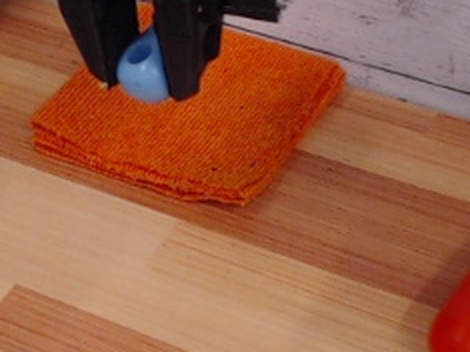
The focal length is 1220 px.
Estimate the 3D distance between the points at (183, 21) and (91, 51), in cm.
4.6
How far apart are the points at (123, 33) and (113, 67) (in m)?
0.013
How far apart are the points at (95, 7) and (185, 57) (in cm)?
3.6
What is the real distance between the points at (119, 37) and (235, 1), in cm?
6.0
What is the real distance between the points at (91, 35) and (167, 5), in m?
0.038
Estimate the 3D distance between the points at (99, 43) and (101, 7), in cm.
1.3
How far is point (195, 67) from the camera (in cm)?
41.6
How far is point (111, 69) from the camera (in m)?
0.441
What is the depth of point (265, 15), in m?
0.396
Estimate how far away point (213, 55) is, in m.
0.441
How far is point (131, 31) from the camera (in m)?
0.449
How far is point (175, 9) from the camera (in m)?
0.396
